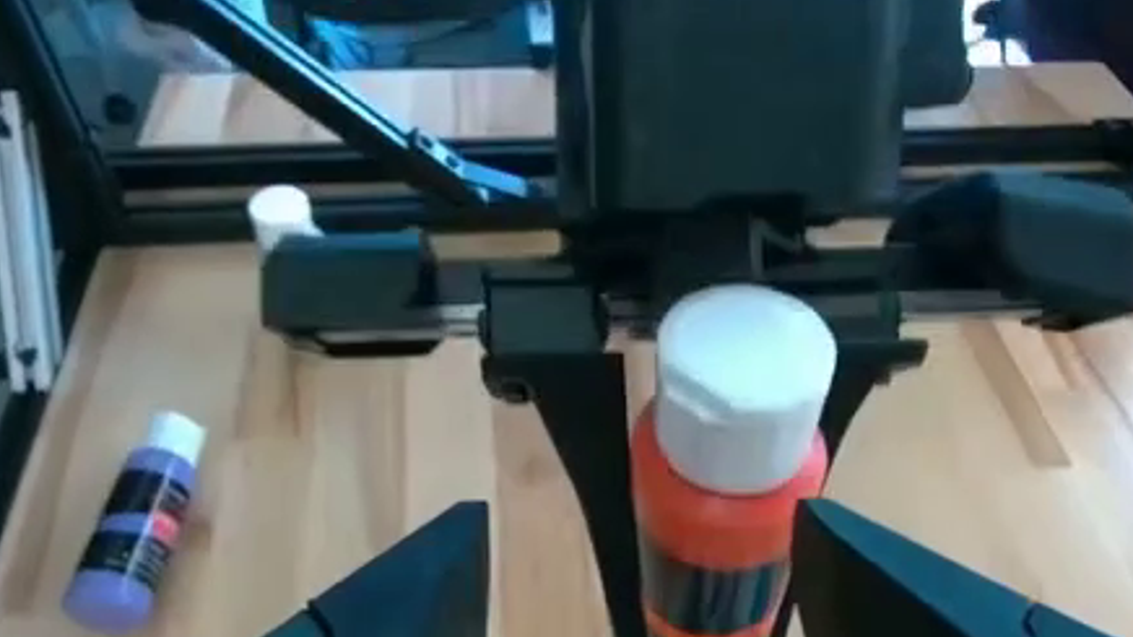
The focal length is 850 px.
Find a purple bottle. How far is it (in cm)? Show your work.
Location: (107, 596)
Edge pixels: (96, 628), (189, 419)
Size in the image = √((189 − 96)² + (628 − 419)²) = 229 px
Real size ≈ 10.2 cm
Depth = focal length × real size ÷ size in the image = 850 × 10.2 ÷ 229 = 37.9 cm
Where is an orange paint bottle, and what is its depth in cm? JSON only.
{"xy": [726, 435], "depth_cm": 12.6}
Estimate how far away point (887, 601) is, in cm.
8.2
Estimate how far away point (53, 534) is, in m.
0.39
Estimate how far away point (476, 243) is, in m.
0.53
